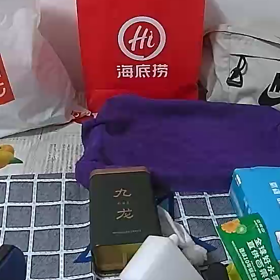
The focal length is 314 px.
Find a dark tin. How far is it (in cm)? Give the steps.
Position in the image: (124, 217)
Opposite edges: (90, 222), (159, 220)
Apparent size = sqrt((159 - 90)^2 + (222 - 220)^2) = 69 px
Physical size: about 7.8 cm
Depth = focal length * physical size / apparent size = 314 * 7.8 / 69 = 35.5 cm
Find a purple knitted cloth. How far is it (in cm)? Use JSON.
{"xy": [193, 141], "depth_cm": 55.4}
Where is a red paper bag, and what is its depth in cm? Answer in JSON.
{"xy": [142, 35], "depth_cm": 52.9}
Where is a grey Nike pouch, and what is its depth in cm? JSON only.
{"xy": [274, 70], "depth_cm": 59.1}
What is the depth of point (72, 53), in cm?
67.0
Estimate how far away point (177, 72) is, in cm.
58.3
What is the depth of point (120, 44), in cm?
53.8
